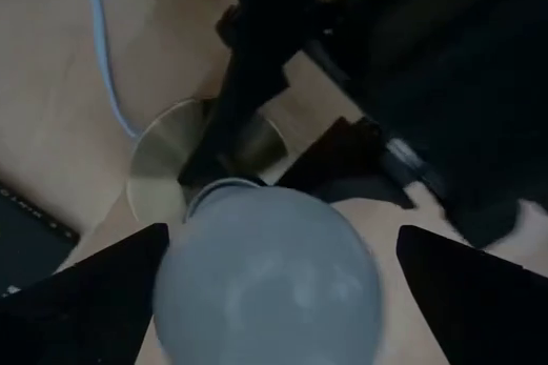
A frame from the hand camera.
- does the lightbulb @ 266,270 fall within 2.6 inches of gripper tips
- Yes.
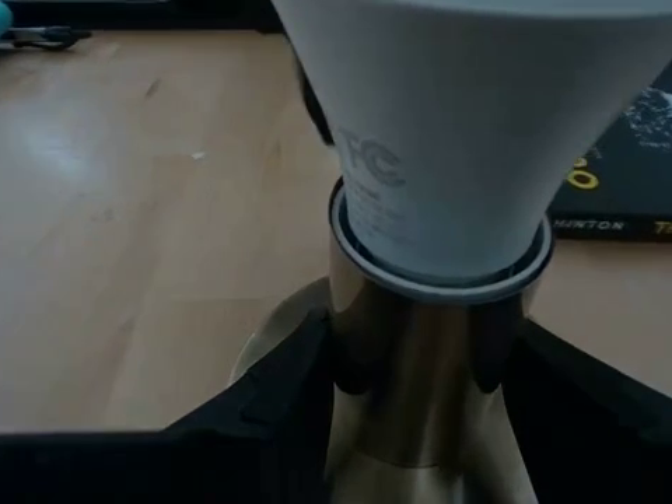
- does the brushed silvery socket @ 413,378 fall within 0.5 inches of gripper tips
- No.
